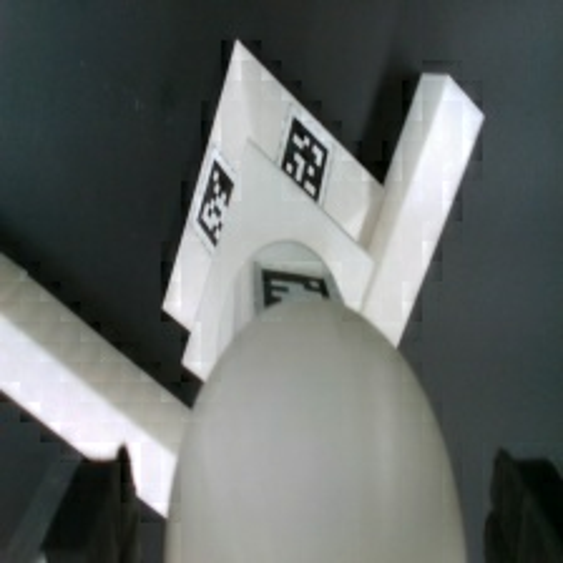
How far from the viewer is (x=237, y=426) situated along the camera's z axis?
0.248ft

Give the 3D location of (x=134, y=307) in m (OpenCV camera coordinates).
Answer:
(-0.082, 0.009, 0.216)

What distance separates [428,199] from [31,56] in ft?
0.638

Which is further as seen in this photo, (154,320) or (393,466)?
(154,320)

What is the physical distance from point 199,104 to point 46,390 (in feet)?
0.343

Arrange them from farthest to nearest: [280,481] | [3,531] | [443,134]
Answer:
[3,531] → [443,134] → [280,481]

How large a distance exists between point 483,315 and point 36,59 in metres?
0.251

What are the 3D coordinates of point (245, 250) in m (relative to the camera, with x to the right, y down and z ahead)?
(-0.016, -0.006, 0.153)

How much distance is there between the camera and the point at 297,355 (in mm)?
79

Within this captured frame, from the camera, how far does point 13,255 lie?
0.676 feet

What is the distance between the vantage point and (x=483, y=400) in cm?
24.2

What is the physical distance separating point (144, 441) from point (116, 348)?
4.3cm

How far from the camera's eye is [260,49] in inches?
7.87

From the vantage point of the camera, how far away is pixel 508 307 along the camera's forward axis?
23.4 centimetres

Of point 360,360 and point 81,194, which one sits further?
point 81,194

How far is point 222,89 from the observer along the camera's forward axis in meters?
0.201

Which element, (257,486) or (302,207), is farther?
(302,207)

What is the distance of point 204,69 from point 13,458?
0.163 m

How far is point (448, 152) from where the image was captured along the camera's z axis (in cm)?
18.5

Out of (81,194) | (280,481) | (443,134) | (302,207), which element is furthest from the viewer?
(81,194)

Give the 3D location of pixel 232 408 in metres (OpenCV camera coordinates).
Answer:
(-0.010, 0.014, 0.078)

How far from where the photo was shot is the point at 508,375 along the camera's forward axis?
0.241 meters
